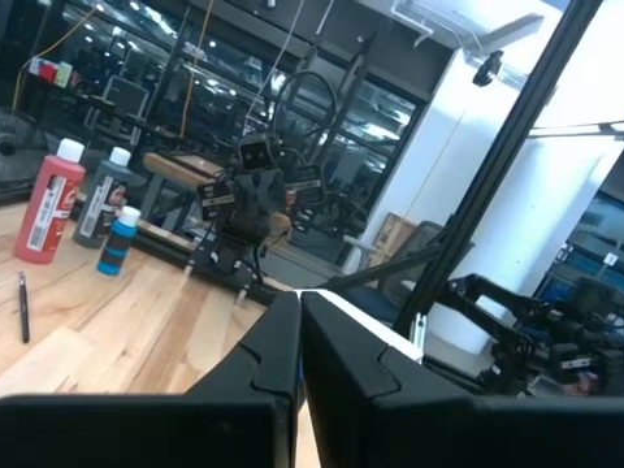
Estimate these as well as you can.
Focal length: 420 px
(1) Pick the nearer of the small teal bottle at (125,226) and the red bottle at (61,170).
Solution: The red bottle
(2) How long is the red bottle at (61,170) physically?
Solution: 16.7cm
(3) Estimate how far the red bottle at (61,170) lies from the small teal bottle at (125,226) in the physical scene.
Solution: 11.6cm
